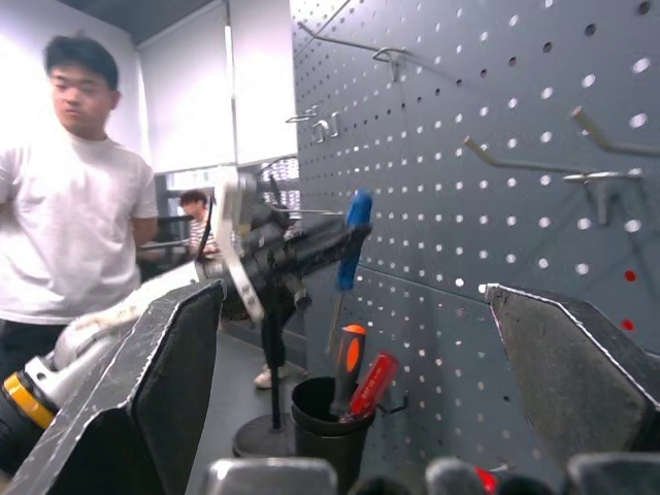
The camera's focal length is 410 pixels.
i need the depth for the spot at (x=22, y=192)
102.5 cm
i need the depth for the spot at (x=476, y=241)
31.6 cm
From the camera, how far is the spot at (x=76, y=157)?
107.9 cm
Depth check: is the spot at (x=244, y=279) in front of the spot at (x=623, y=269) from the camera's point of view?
no
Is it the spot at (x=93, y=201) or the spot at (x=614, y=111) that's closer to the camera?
the spot at (x=614, y=111)
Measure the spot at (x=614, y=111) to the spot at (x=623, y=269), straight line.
8.6 cm
